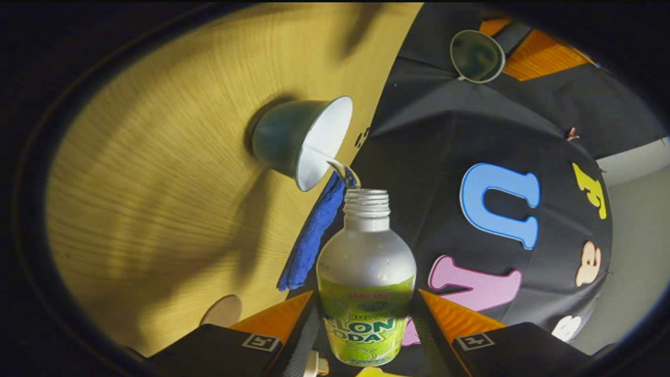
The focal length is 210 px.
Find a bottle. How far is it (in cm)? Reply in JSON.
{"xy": [366, 262], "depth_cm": 10.6}
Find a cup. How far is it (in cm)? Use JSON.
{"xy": [300, 130], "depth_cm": 9.3}
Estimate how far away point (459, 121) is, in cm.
50.8
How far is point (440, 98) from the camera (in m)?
0.50
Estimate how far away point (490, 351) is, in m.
0.06
